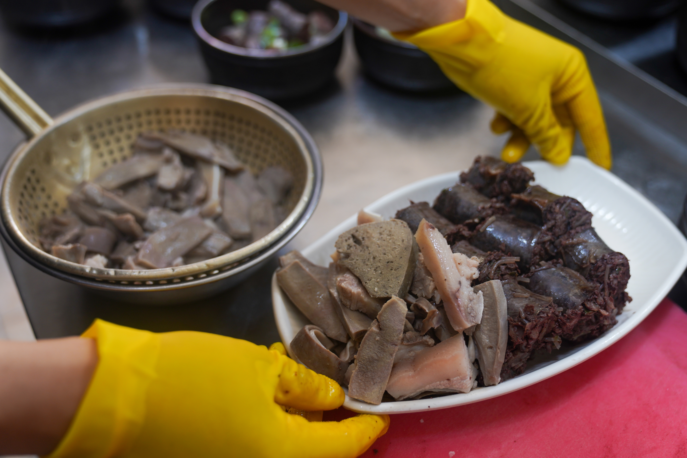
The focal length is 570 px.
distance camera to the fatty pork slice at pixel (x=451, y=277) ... 38.7 cm
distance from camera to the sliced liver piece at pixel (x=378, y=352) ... 38.7 cm
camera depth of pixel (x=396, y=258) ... 41.0 cm
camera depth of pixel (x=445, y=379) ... 38.2 cm
